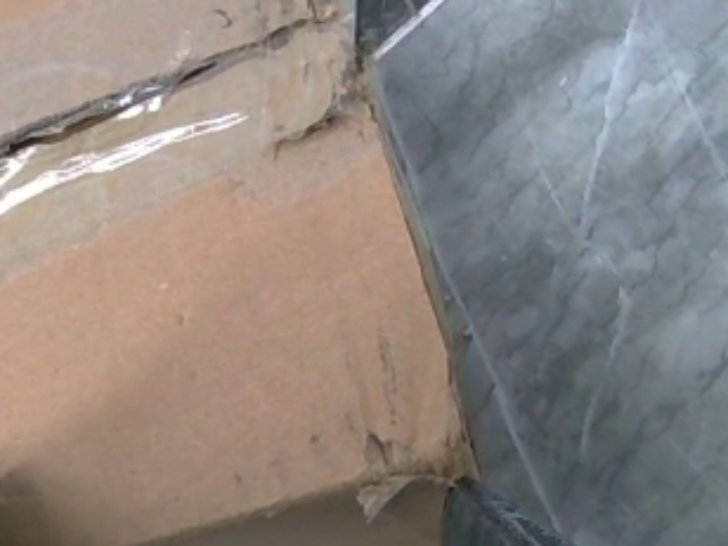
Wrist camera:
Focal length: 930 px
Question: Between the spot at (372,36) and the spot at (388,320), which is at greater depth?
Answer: spot at (372,36)

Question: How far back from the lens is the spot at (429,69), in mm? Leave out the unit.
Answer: 289

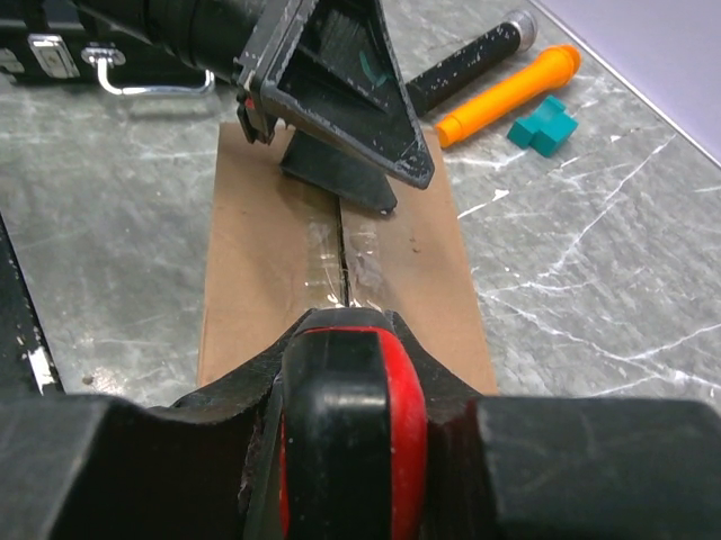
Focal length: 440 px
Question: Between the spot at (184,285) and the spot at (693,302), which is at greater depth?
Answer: spot at (693,302)

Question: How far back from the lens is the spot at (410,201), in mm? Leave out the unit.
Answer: 303

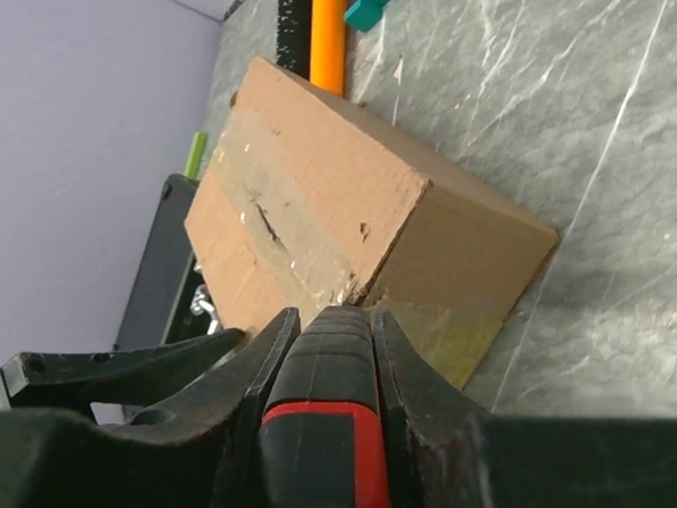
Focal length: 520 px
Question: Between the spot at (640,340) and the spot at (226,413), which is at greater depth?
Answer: spot at (640,340)

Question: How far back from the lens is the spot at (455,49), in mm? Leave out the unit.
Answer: 381

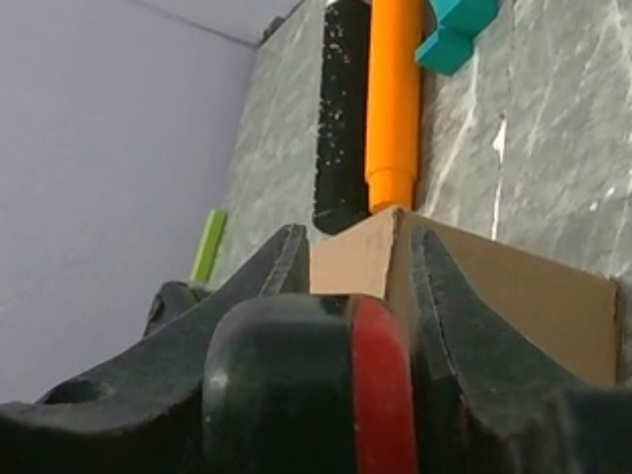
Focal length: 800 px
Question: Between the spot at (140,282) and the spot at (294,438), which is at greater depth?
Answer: spot at (140,282)

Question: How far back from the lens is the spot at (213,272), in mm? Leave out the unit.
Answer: 826

